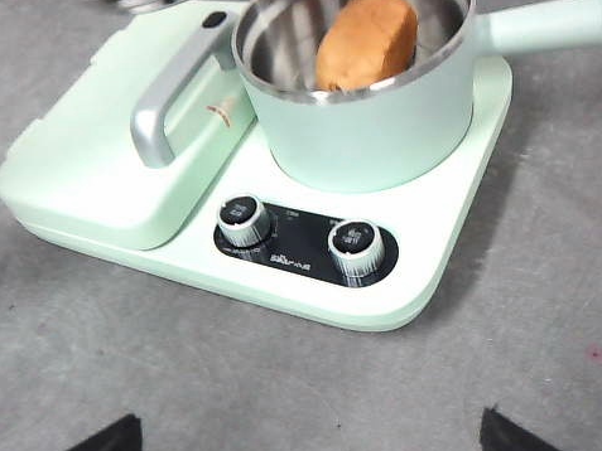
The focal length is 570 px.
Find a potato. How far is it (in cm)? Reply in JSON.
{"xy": [367, 40], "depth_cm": 35.6}
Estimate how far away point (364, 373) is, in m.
0.379
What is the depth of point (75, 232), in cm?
42.8
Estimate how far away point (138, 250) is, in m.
0.413
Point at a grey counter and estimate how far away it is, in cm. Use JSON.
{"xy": [577, 311], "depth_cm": 37.0}
